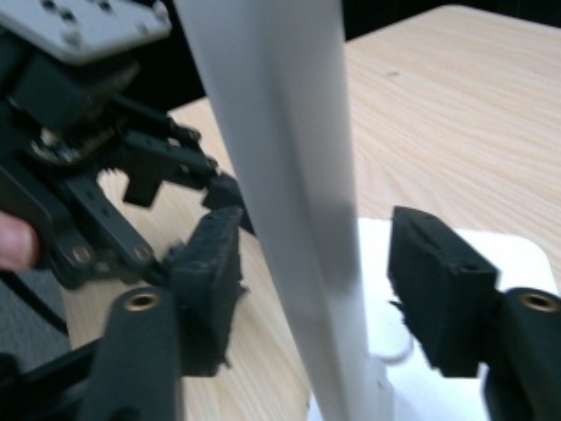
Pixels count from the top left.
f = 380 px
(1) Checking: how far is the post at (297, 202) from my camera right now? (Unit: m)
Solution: about 0.054m
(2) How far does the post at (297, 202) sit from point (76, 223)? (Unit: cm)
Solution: about 13.9cm
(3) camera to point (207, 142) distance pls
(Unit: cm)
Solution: about 37.8cm
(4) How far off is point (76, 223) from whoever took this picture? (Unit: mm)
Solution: about 161mm
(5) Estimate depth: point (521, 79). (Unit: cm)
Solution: about 38.5cm
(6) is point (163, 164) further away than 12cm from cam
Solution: yes
